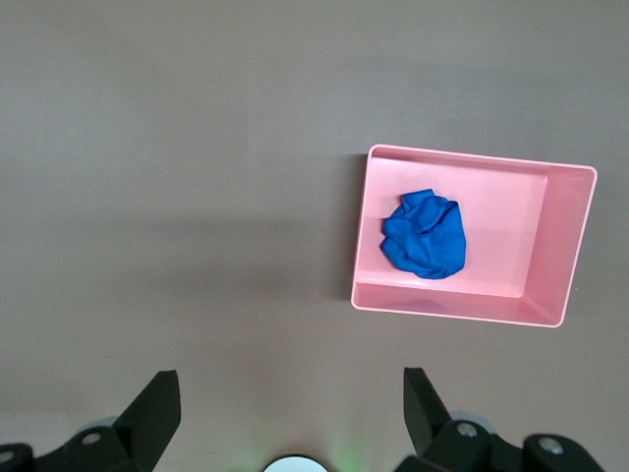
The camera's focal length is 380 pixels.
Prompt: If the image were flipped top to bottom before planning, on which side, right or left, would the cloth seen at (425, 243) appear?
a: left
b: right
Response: b: right

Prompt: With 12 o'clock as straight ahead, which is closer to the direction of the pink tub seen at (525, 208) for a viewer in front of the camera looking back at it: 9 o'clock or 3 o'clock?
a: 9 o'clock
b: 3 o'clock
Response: a: 9 o'clock

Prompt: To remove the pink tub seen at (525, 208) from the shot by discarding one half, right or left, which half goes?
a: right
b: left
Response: a: right

